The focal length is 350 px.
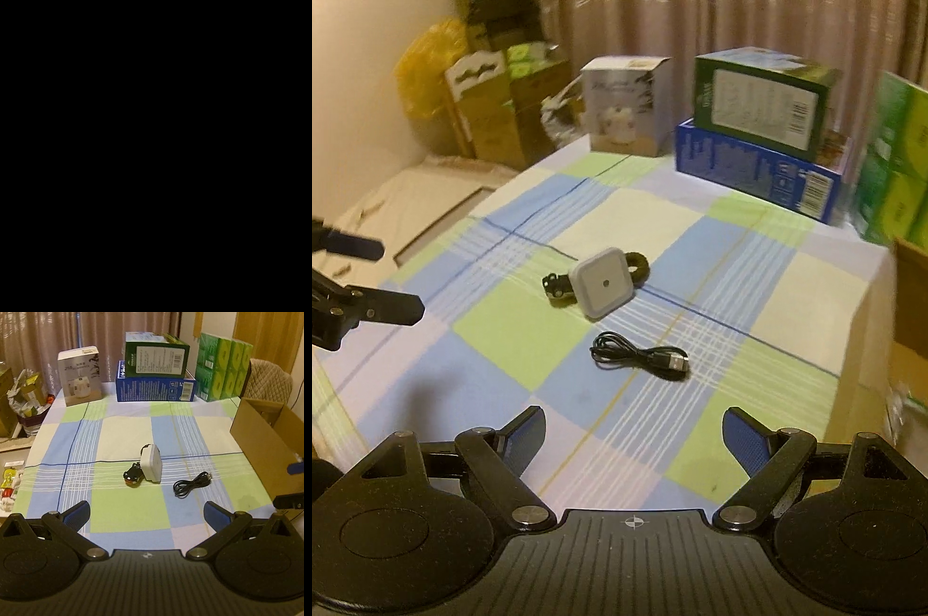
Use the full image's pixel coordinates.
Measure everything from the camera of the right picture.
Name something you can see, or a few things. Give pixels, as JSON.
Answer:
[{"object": "coiled black USB cable", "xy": [639, 355]}]

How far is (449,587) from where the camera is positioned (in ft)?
0.113

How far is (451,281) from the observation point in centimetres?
45.0

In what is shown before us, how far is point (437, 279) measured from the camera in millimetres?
455

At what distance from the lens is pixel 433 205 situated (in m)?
1.134

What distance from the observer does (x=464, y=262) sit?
475mm

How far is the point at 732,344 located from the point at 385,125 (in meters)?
1.773

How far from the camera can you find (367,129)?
118.5 cm

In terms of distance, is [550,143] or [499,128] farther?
[550,143]

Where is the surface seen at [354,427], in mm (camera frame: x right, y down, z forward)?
(-310, 131, 307)

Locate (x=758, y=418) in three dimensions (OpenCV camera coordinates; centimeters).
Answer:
(12.7, 10.1, 29.8)

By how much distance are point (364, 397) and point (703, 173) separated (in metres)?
0.603

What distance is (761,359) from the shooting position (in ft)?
1.118

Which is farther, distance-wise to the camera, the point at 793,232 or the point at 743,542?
the point at 793,232

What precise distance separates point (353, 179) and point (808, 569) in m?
1.893

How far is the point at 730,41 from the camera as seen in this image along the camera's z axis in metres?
1.104

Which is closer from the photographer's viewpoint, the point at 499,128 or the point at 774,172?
the point at 774,172

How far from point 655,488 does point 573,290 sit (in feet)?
0.756
